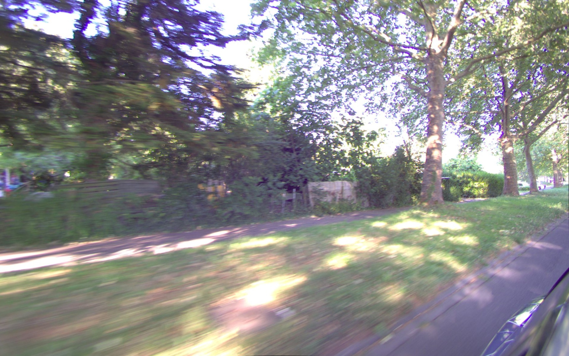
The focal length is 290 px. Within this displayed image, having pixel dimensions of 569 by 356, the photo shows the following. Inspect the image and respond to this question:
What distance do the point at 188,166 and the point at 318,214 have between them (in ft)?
21.4

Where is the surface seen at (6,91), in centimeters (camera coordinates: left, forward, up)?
(950, 1021, 278)

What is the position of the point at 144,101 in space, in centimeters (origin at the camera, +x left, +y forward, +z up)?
(325, 702, 168)

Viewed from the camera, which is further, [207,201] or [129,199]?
[207,201]

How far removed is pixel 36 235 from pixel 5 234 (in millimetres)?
640

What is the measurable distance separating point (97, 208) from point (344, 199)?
12.2 metres

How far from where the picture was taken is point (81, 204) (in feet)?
28.1

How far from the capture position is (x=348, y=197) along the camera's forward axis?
56.4ft

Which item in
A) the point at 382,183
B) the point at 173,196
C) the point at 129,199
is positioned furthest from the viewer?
the point at 382,183

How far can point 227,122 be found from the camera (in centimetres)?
1306

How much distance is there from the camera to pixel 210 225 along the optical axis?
35.8 feet

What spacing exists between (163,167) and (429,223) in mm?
9389

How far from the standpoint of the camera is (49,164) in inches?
549

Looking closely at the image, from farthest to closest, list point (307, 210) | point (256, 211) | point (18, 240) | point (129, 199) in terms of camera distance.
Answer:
point (307, 210) → point (256, 211) → point (129, 199) → point (18, 240)

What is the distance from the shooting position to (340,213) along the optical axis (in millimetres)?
15305

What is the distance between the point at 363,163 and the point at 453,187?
43.8 ft

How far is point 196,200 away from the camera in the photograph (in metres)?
11.2

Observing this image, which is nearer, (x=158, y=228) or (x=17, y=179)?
(x=158, y=228)

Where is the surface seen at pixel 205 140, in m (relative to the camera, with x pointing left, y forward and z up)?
(2.01, 7.80, 0.87)

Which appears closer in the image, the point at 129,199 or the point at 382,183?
the point at 129,199

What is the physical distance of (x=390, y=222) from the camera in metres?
7.99

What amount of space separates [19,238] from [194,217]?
16.2 feet

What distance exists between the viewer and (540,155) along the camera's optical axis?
48.1 metres
